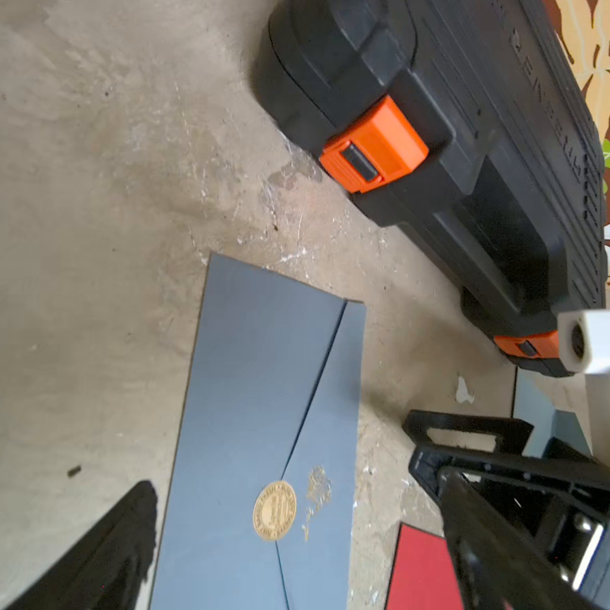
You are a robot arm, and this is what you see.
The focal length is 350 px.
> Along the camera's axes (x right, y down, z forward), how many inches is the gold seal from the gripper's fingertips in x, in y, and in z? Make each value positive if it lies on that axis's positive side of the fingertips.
-0.6, 1.9, 3.1
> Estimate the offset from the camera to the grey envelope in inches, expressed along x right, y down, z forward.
-0.7, 1.9, 7.1
